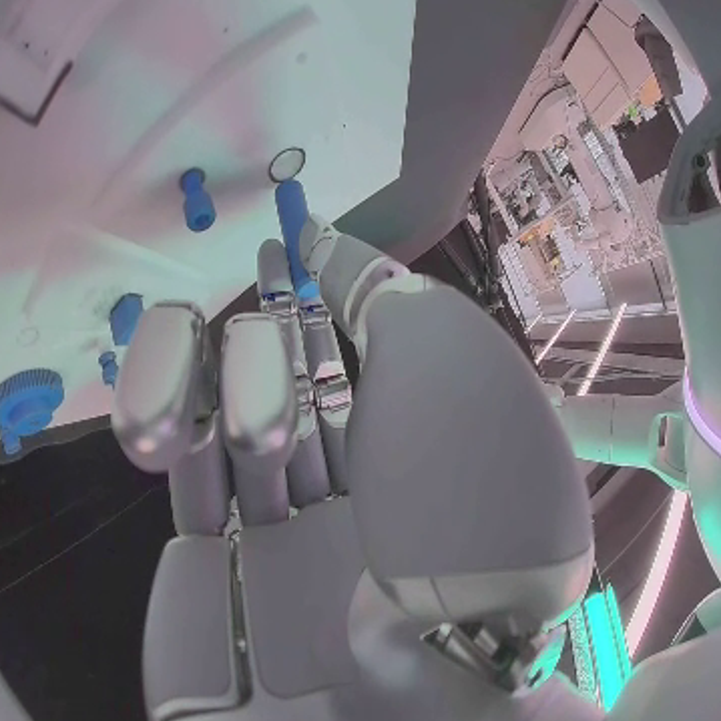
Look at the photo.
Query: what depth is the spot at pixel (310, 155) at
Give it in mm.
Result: about 137 millimetres
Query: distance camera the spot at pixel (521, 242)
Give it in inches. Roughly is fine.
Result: about 109 inches
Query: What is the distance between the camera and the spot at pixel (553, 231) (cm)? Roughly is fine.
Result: about 275 centimetres
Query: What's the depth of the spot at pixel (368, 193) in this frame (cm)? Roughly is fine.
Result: about 22 centimetres
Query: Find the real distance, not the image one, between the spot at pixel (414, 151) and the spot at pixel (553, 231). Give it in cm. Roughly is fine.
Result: about 370 centimetres
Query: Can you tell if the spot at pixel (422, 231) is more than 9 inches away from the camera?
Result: yes
